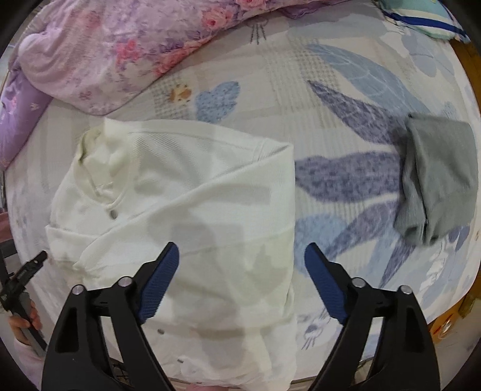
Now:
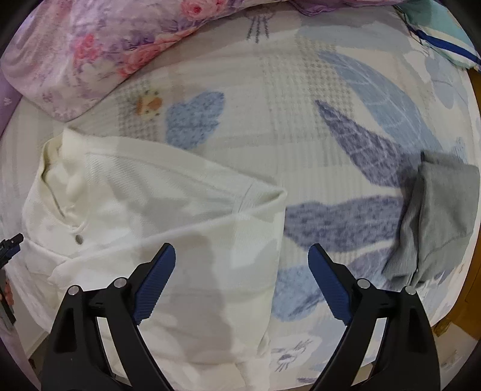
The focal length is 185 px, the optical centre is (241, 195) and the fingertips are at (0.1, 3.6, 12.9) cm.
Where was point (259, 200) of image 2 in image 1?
[272, 152]
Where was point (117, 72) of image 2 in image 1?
[153, 71]
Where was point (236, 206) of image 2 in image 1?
[254, 158]
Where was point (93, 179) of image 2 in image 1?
[134, 152]
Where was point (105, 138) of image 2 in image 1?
[144, 121]
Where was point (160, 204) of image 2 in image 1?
[192, 165]
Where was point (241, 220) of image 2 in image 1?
[259, 169]
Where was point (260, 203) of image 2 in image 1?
[272, 153]
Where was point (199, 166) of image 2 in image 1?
[224, 133]
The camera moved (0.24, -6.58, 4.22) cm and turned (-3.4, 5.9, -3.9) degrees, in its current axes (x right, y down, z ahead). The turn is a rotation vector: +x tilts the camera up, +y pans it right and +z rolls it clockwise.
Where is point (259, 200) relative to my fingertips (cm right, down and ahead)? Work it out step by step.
Match in image 1: (272, 152)
Lens distortion: small
Without the rotation = (272, 152) rotated by (3.4, -5.9, 3.9) degrees = (256, 142)
Parallax in y = 142 - 200 = -58 px
Pixels from centre = 142 - 195 = -53 px
Depth = (focal length * move down - pixels from centre * move ahead) / parallax = (185 * (-6.58) - (-53) * 4.22) / (-58) = (-1217.3 - (-223.66)) / (-58) = -993.64 / (-58) = 17.1 cm
Right of the camera = (x - centre x) * depth / focal length = (259 - 241) * 17.1 / 185 = 1.7 cm
Down from the camera = (y - centre y) * depth / focal length = (200 - 195) * 17.1 / 185 = 0.5 cm
Offset = (right, down, depth) - fingertips = (1.7, 0.5, 17.1) - (0.1, 3.6, 12.9) = (1.6, -3.1, 4.2) cm
Between the fingers? no
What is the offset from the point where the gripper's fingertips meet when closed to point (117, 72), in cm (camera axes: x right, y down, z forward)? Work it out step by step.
Match in image 1: (153, 71)
Lens distortion: too large to triangulate
Depth ~ 13.5 cm
Right of the camera ~ -13.8 cm
Down from the camera ~ -13.6 cm
Offset = (right, down, depth) - fingertips = (-13.8, -13.6, 13.5) - (0.1, 3.6, 12.9) = (-13.9, -17.2, 0.6) cm
Between the fingers? no
